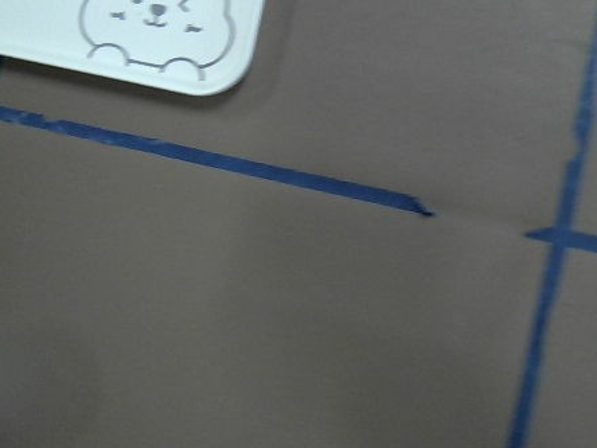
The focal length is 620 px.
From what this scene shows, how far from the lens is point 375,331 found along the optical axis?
0.387 metres

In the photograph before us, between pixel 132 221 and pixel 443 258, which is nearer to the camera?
pixel 443 258

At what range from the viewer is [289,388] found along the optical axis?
39.8 centimetres

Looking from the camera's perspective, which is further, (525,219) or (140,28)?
(140,28)

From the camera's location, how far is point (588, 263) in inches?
14.27

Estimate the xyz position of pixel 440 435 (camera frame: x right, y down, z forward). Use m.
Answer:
(0.085, 0.127, 0.378)

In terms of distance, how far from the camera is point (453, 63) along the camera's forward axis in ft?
1.245

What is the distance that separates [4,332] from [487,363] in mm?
326

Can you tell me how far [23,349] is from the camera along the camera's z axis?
1.437ft

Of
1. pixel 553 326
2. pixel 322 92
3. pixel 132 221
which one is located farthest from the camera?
pixel 132 221

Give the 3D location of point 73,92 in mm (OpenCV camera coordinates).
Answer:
(-157, -92, 433)

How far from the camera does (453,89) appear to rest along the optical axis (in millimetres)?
379

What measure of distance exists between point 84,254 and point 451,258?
9.66 inches

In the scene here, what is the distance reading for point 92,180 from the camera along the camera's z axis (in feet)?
1.407

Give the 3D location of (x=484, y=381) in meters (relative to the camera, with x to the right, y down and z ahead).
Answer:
(0.111, 0.094, 0.374)

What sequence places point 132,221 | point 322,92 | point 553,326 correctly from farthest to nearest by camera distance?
1. point 132,221
2. point 322,92
3. point 553,326

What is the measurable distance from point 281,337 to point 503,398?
0.139m

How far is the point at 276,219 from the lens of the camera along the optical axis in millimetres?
401

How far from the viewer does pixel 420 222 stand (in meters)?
0.382

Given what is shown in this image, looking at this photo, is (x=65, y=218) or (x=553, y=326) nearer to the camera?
(x=553, y=326)

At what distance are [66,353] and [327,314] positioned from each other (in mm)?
184

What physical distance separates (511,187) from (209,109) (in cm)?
19.9

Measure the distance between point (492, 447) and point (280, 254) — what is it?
0.172m
